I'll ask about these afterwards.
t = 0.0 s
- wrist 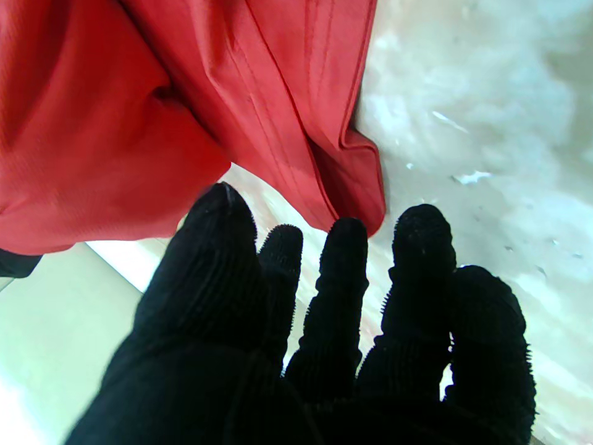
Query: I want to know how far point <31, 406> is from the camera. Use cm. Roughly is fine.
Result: 45
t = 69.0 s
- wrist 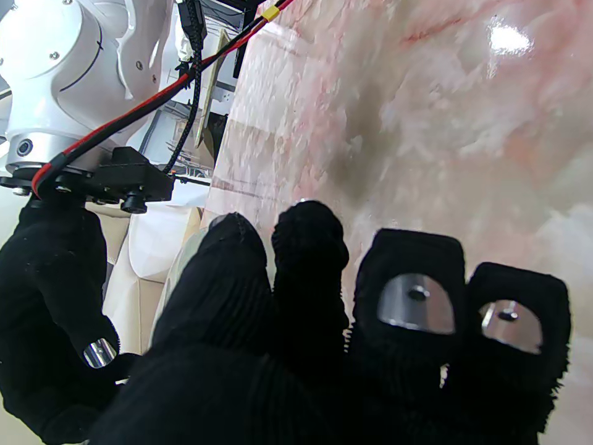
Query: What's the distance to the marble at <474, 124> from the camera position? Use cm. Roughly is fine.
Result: 17
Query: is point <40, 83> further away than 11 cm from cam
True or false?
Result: true
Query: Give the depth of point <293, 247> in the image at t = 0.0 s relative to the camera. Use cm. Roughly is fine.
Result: 15
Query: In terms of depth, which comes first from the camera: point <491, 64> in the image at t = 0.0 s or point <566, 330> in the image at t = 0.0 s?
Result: point <491, 64> in the image at t = 0.0 s
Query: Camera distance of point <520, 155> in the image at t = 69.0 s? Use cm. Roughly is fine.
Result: 14
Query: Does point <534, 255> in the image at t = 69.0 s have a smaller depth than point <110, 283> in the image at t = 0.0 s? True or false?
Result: true
